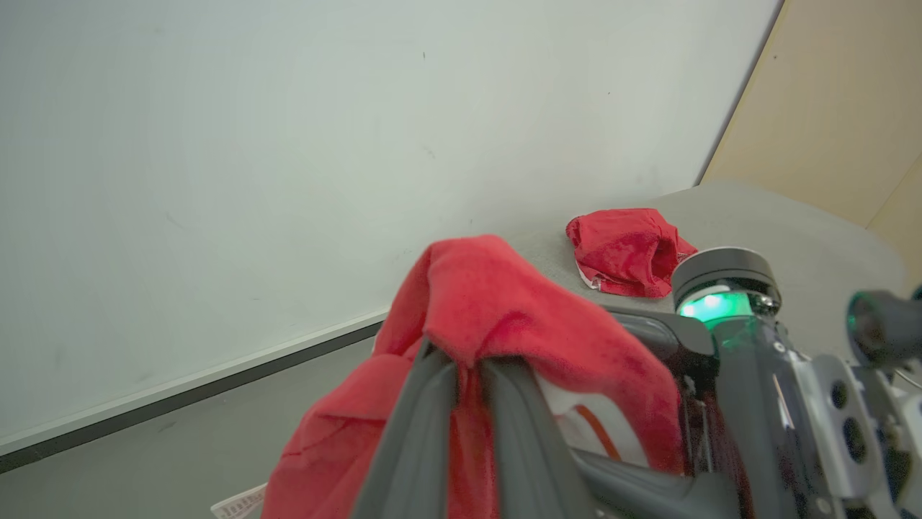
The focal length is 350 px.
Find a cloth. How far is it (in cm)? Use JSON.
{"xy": [632, 249], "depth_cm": 51.1}
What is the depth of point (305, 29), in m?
0.478
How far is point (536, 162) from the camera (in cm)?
88.4
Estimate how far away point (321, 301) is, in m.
0.719
